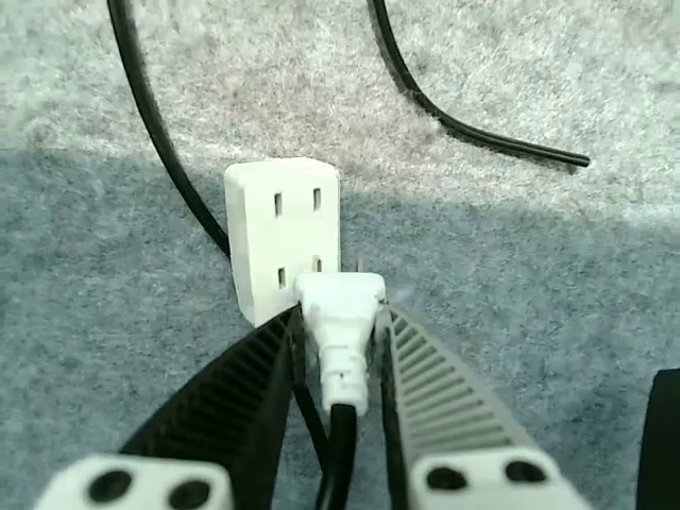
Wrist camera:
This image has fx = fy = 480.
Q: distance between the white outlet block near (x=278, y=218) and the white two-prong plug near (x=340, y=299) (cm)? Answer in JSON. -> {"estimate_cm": 3.0}
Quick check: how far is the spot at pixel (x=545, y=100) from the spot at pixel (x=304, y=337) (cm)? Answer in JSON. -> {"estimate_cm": 10.6}
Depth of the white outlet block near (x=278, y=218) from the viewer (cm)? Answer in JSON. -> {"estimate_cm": 13.9}
